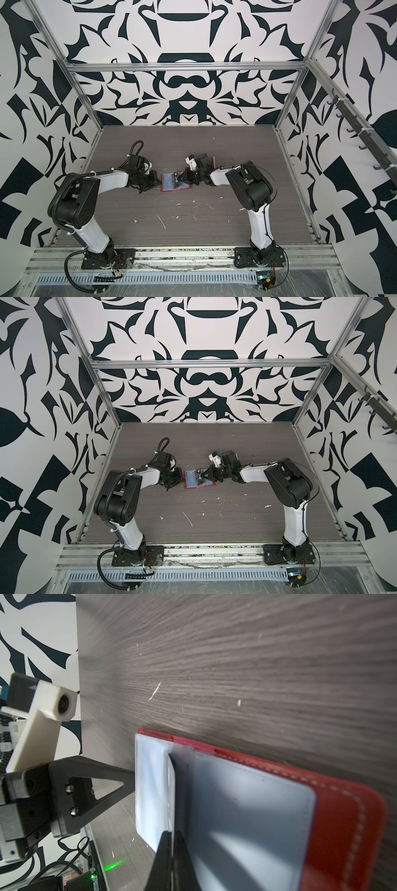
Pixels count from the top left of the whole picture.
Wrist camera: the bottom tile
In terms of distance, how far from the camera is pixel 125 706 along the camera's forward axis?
0.188m

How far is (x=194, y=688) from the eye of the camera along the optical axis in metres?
0.102

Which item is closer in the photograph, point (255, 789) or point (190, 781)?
point (255, 789)

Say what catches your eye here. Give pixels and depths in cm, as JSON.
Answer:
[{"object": "dark grey credit card", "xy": [179, 795], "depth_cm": 11.1}]

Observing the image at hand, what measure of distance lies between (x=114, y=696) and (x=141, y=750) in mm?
121

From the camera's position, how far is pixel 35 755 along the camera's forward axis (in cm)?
14.3

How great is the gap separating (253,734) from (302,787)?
0.026 m

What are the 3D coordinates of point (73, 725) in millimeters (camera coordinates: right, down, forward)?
(-428, -55, 520)

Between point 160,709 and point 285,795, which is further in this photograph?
point 160,709

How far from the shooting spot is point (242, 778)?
0.265 feet

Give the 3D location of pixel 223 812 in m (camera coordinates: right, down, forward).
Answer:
(0.012, 0.034, 0.089)

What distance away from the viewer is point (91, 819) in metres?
0.147

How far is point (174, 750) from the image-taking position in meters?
0.112

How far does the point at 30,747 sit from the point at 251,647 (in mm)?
194

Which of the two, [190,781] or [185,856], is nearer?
[185,856]

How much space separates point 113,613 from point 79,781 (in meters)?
0.195

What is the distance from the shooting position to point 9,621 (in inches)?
15.18

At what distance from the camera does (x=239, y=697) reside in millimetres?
82
